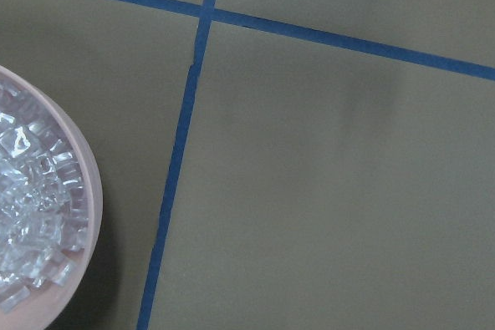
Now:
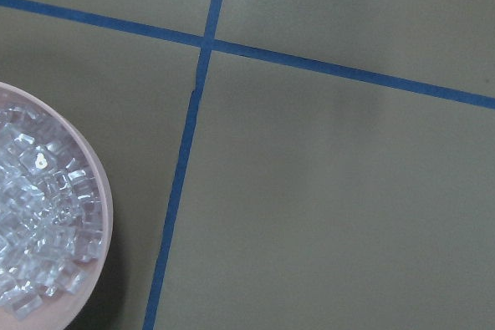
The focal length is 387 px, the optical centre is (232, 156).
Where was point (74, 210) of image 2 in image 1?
[61, 197]
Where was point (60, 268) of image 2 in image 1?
[47, 258]
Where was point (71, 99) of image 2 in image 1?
[58, 74]
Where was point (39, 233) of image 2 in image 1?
[23, 221]
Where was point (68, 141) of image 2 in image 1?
[52, 121]
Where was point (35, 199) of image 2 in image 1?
[17, 184]
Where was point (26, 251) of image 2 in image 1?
[10, 240]
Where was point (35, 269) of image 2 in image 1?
[19, 259]
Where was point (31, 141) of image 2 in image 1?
[11, 120]
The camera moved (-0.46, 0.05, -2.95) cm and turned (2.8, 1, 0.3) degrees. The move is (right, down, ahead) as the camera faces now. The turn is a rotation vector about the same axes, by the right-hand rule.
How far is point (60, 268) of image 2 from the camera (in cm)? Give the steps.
In image 1: (47, 258)
Lens distortion: small
Corrected for the turn = (47, 258) rotated by (-2.8, -1, -0.3) degrees = (36, 281)
Shift in x = 36 - 60 = -24 px
Pixels from centre = 36 - 232 = -196 px
Depth = (focal length × move right - pixels from centre × move ahead) / shift = (387 × (-0.46) - (-196) × (-2.95)) / (-24) = (-178.02 - 578.2) / (-24) = -756.22 / (-24) = 31.5 cm
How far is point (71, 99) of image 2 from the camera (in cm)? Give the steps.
In image 1: (58, 74)
Lens distortion: small
Corrected for the turn = (58, 74) rotated by (-2.8, -1, -0.3) degrees = (51, 94)
Shift in x = 51 - 71 = -20 px
Pixels from centre = 51 - 232 = -181 px
Depth = (focal length × move right - pixels from centre × move ahead) / shift = (387 × (-0.46) - (-181) × (-2.95)) / (-20) = (-178.02 - 533.95) / (-20) = -711.97 / (-20) = 35.6 cm
